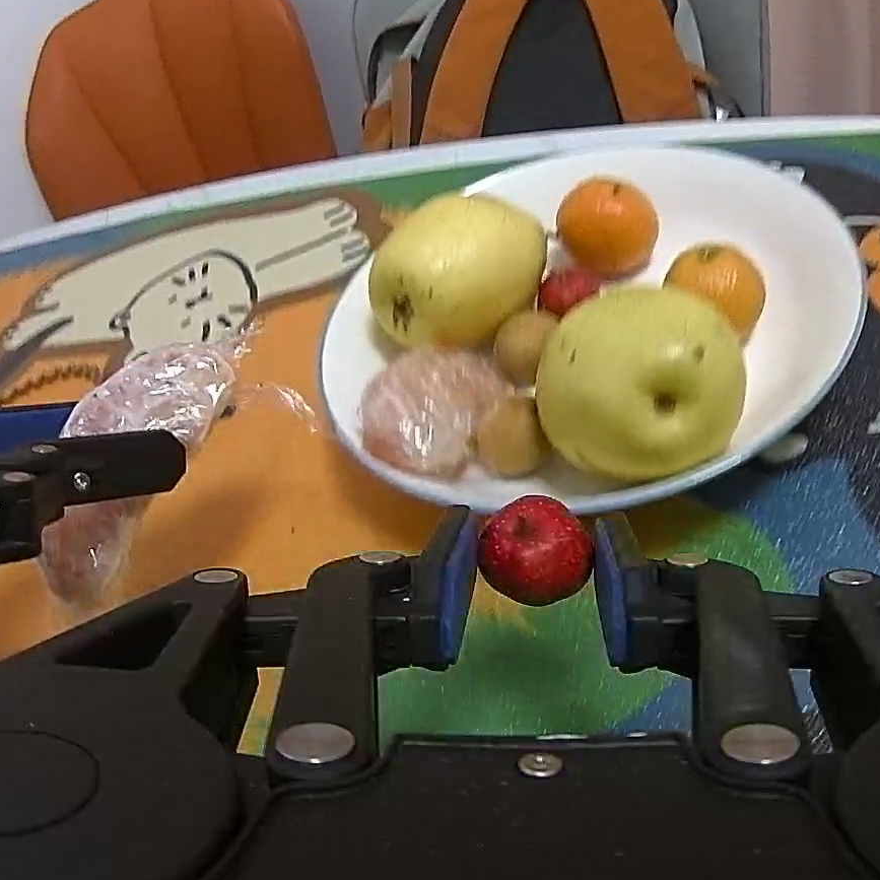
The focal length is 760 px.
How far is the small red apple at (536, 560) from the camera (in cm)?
13.9
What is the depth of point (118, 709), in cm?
5.5
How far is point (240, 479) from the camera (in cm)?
30.2
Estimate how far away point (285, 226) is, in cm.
47.1
